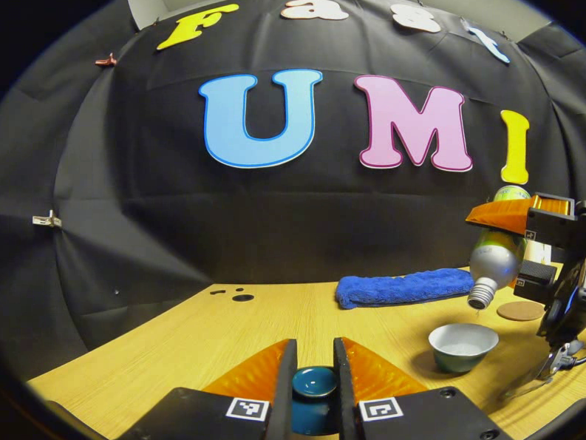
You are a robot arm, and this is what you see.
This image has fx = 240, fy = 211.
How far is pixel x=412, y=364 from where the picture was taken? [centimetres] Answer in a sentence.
Seen from the camera, pixel x=412, y=364 lies at a depth of 20.7cm.
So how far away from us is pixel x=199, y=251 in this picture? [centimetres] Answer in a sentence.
From the lens, pixel x=199, y=251 is about 64.1cm away.
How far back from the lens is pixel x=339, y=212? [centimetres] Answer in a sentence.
The camera sees pixel x=339, y=212 at a depth of 61.5cm.
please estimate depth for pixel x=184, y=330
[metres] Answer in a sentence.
The distance between the lens and pixel x=184, y=330 is 0.347m.
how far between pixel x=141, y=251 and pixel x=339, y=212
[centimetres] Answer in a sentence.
The estimated distance from pixel x=339, y=212 to pixel x=141, y=251 is 58.0cm.
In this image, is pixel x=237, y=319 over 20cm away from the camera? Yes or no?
Yes
